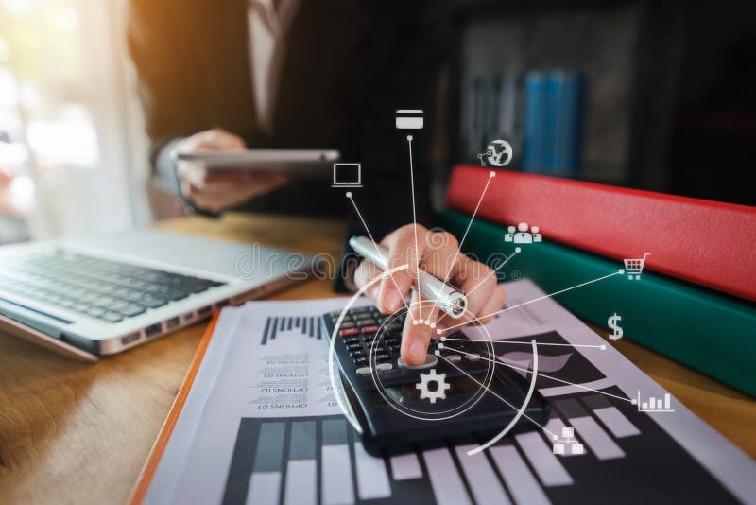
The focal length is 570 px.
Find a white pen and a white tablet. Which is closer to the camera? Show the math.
White pen: at (423, 280), depth ≈ 45.6 cm
White tablet: at (266, 159), depth ≈ 64.7 cm
Comparison: 45.6 < 64.7
Closer to the camera: white pen
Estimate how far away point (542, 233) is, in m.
0.569
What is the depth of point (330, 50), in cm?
83.3
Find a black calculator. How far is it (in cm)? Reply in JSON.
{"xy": [424, 388], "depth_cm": 42.3}
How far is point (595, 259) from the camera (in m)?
0.540
